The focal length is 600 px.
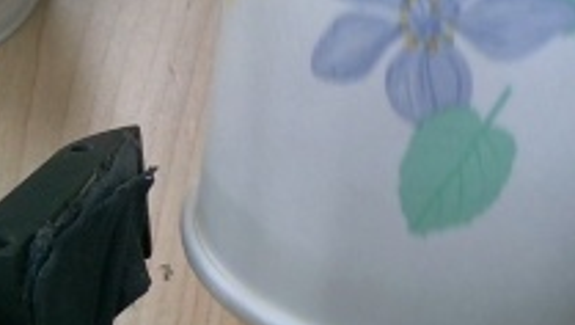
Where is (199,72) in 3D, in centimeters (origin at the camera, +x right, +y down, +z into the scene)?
(-2.9, -3.0, 20.0)

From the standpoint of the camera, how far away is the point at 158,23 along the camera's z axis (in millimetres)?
205

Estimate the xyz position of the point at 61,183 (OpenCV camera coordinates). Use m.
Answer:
(-0.030, 0.003, 0.081)

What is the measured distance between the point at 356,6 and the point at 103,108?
155 millimetres

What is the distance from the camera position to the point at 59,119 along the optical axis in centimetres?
19.2

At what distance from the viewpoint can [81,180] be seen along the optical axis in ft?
0.268

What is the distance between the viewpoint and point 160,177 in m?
0.189

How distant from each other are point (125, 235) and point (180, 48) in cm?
12.6

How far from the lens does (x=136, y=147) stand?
9.5cm

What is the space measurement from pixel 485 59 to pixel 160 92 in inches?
6.17

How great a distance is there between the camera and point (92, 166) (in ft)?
0.282

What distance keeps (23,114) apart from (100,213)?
0.128 meters

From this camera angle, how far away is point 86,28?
202mm

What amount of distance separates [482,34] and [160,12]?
0.170 m

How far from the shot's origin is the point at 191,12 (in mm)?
207

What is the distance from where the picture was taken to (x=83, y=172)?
8.4 centimetres

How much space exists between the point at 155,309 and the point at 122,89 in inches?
2.80

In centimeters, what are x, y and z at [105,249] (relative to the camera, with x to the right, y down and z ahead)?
(-2.4, 1.2, 8.2)
